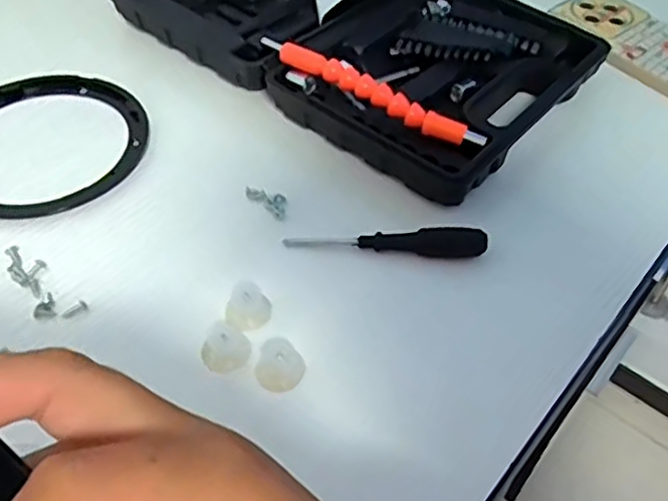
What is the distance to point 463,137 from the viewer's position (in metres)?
0.416

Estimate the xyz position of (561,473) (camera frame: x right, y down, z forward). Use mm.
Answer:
(405, 398, 1155)

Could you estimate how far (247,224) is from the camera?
1.325 ft

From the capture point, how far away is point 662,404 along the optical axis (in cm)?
116.0

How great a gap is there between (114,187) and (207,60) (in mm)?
129

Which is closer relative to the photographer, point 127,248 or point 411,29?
point 127,248

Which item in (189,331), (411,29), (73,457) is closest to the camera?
(73,457)

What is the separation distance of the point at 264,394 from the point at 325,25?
0.299m

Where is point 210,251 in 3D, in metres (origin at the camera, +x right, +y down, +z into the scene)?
(-0.071, 0.000, 0.390)

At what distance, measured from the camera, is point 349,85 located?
435 millimetres

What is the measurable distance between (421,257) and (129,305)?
0.165 m

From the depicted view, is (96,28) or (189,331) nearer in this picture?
(189,331)

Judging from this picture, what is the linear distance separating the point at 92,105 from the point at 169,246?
0.150 meters

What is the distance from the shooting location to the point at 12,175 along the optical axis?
0.433m

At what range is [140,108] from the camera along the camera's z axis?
1.540ft

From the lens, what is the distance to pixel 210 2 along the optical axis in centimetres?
54.6

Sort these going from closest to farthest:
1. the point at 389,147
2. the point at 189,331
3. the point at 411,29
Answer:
1. the point at 189,331
2. the point at 389,147
3. the point at 411,29

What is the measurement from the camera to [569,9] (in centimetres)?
54.3

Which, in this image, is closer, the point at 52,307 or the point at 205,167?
the point at 52,307

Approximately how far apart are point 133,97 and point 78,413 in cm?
35.0

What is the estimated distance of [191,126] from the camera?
0.469 metres

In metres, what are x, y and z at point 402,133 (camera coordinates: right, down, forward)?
(0.045, -0.077, 0.427)

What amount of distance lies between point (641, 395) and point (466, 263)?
0.970 metres
